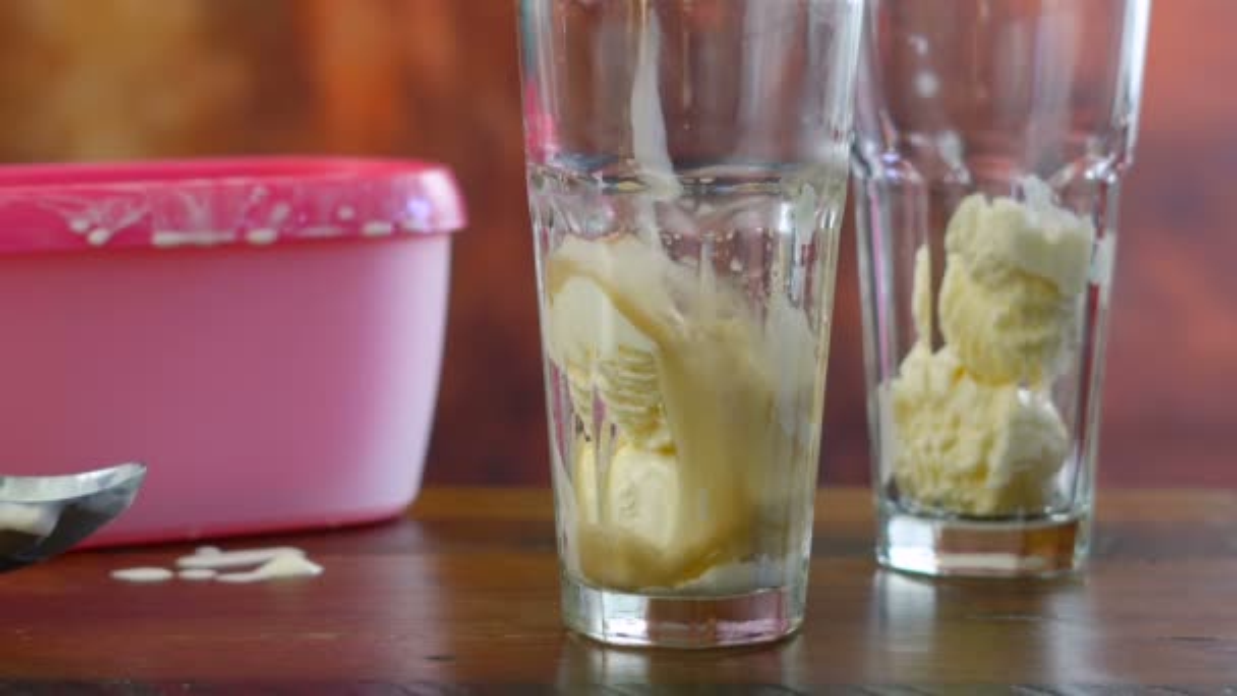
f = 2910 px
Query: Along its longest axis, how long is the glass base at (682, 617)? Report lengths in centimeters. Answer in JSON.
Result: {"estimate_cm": 5.9}
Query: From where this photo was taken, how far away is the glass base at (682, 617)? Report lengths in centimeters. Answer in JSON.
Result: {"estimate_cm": 71.5}
